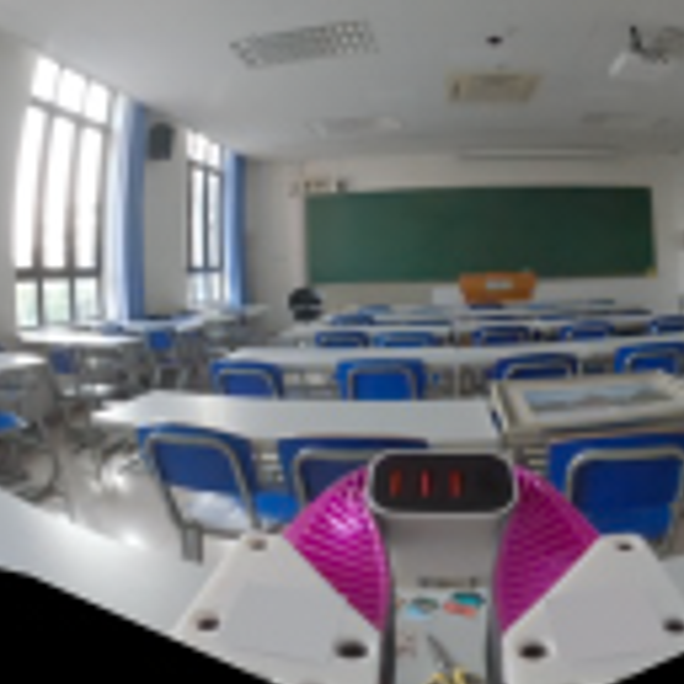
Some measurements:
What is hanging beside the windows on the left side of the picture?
Blue curtains
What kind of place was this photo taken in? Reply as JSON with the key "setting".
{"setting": "classroom"}
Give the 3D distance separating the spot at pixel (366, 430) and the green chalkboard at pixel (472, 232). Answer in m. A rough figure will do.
The green chalkboard at pixel (472, 232) lies at a distance from the spot at pixel (366, 430) of about 6.2m.
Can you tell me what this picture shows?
A gripper with ribbed magenta fingers is held up in a bright classroom with rows of white desks and blue chairs facing a green board at the front.
